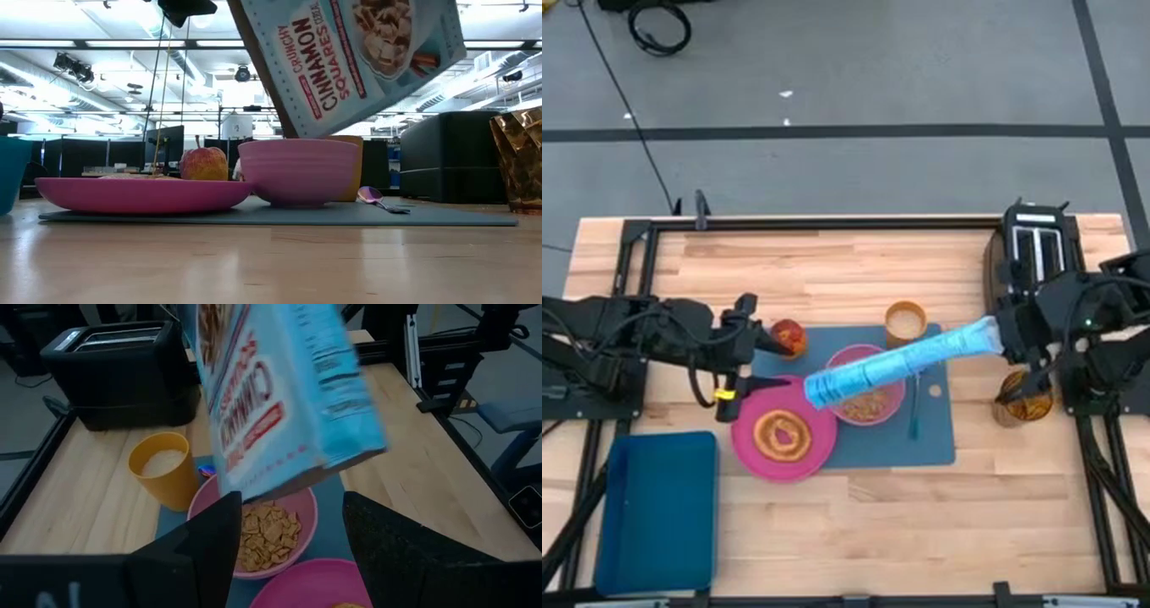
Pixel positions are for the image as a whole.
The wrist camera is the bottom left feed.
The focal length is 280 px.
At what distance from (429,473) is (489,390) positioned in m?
2.151

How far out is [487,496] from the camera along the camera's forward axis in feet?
1.312

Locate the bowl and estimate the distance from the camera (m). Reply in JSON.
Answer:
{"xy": [266, 532], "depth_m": 0.352}

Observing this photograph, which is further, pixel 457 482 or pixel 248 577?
pixel 457 482

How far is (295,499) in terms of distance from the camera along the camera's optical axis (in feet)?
1.115

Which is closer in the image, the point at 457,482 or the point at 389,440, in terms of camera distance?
the point at 457,482

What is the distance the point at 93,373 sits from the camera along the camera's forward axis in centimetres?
46.4

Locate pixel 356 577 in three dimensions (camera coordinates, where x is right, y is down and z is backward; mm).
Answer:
(98, 139, -318)

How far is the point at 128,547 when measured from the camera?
0.380 m

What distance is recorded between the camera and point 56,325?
2183mm

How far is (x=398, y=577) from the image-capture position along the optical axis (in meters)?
0.070

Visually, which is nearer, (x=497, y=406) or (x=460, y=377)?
(x=460, y=377)

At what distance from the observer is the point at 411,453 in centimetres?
46.4

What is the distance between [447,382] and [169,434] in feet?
2.317

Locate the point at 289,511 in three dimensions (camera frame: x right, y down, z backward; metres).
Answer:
(0.021, 0.067, -0.349)

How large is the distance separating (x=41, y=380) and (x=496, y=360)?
3.921 metres

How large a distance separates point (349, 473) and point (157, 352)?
0.372 metres

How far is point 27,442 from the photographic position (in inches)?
72.50
